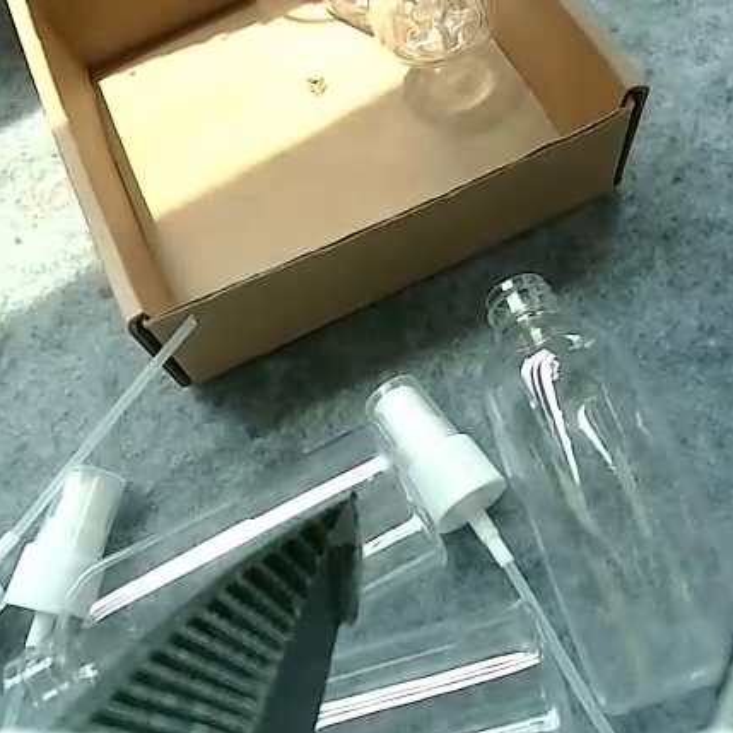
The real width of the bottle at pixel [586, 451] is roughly 42 millimetres.
